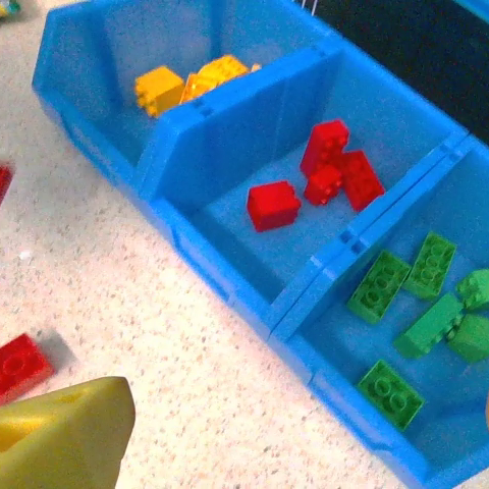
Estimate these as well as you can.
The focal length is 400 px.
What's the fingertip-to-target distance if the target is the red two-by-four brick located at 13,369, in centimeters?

27.4 cm.

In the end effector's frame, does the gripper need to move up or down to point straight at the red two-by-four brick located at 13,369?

Down.

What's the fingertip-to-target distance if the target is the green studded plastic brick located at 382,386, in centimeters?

24.5 cm.

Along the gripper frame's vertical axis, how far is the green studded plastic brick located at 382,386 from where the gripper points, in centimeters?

16.7 cm down.

